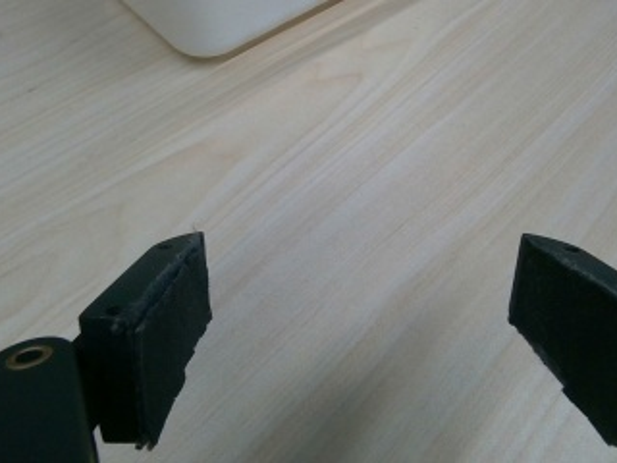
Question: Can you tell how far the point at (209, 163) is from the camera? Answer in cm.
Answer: About 18.8 cm.

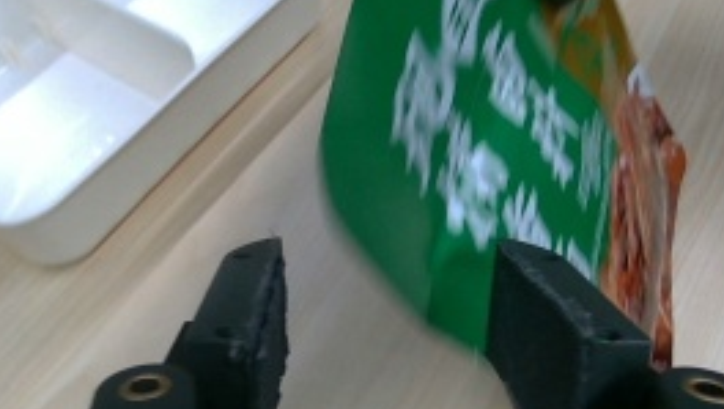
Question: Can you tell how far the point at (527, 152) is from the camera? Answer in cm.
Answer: About 15.6 cm.

